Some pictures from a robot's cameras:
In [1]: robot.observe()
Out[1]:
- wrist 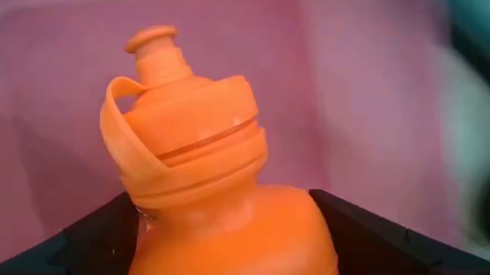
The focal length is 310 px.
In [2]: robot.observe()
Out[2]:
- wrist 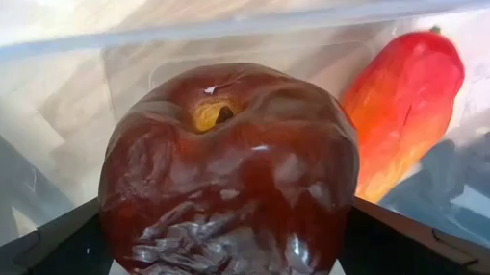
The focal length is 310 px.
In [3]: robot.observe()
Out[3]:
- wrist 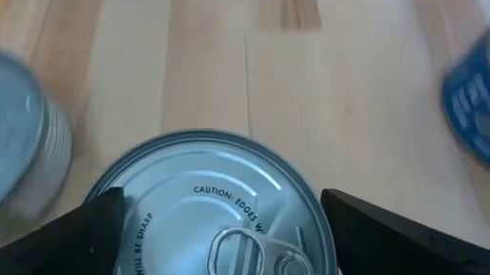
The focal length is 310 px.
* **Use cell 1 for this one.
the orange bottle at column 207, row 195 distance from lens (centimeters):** 8.0
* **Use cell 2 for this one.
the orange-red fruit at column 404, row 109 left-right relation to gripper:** right
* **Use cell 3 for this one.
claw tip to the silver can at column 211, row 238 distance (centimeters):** 1.7
